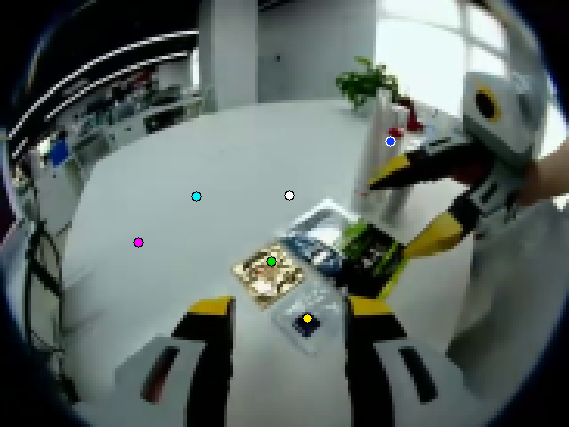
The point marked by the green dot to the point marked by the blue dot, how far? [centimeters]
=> 24.5cm
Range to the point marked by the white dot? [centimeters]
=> 32.0cm
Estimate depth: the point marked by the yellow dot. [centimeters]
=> 16.9cm
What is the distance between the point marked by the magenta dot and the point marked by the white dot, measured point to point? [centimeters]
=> 26.8cm
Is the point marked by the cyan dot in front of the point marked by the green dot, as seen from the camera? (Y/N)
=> N
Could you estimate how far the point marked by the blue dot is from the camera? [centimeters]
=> 24.6cm
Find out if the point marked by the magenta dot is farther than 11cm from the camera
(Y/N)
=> Y
